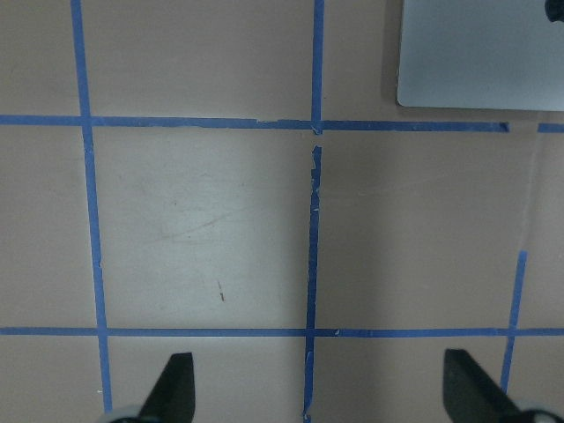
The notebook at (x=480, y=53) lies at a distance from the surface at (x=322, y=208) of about 23 cm.
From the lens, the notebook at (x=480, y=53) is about 42 cm away.
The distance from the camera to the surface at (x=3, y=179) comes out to 44 cm.
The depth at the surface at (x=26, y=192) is 44 cm.
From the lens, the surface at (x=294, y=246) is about 46 cm away.
